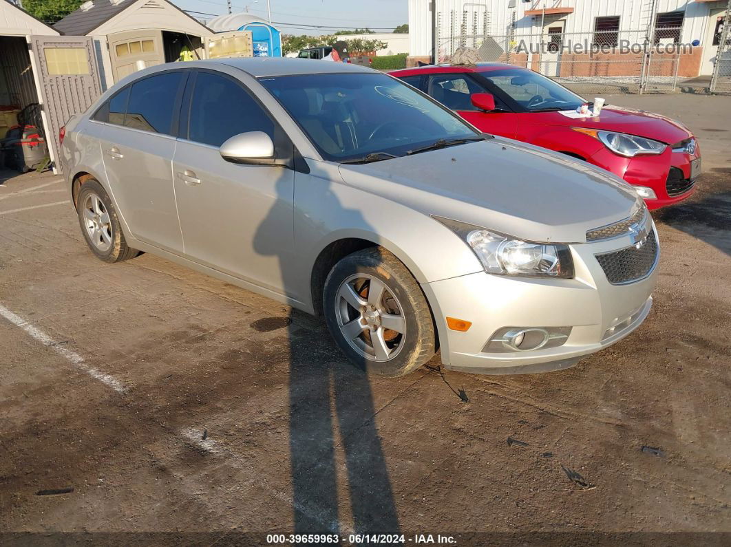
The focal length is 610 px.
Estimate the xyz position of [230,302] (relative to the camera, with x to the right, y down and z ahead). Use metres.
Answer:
(-1.05, 0.22, 4.70)

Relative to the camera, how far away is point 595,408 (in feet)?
10.5

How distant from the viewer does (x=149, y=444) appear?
3.00 metres

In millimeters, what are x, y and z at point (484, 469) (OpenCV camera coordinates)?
(545, 895, 2771)

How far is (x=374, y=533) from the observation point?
7.97ft

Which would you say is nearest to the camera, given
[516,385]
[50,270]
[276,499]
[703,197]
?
[276,499]

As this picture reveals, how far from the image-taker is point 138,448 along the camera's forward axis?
2.97 m

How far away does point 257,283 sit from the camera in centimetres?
405

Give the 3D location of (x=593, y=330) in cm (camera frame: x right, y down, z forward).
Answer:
(116, 29, 309)

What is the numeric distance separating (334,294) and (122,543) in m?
1.67

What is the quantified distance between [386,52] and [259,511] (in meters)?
71.8

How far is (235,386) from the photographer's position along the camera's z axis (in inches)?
138

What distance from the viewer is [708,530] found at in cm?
239

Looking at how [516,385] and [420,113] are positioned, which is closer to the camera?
[516,385]

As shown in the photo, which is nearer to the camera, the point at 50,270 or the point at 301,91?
the point at 301,91

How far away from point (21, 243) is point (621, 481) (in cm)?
623

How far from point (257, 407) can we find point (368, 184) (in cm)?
136

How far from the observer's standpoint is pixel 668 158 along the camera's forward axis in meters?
5.78

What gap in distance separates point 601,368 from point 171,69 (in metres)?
3.75

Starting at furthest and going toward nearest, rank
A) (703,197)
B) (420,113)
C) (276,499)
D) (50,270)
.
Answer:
1. (703,197)
2. (50,270)
3. (420,113)
4. (276,499)

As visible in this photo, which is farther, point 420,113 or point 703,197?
point 703,197

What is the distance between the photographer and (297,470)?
278 cm

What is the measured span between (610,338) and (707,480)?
0.82m
